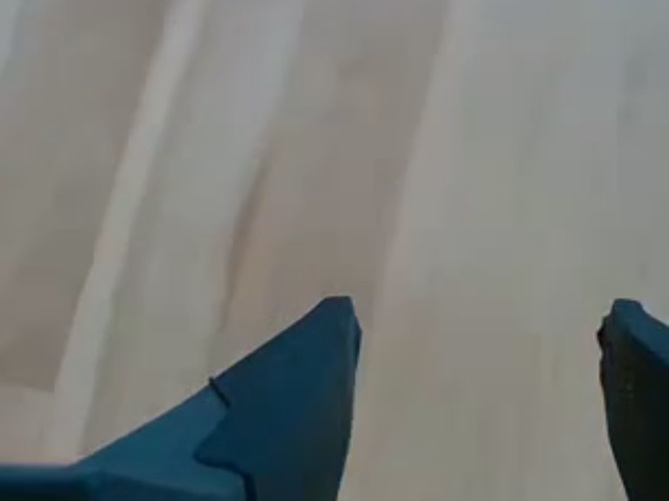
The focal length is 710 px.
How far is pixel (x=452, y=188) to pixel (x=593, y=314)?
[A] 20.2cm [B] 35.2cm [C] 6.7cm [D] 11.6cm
C
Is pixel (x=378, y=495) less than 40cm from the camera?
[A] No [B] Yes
B
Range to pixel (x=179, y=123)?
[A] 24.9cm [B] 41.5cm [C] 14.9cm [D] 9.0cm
A
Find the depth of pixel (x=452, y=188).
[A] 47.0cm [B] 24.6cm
B
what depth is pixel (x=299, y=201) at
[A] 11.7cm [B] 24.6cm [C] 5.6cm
B
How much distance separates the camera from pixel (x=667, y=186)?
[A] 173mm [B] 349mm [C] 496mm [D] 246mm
D
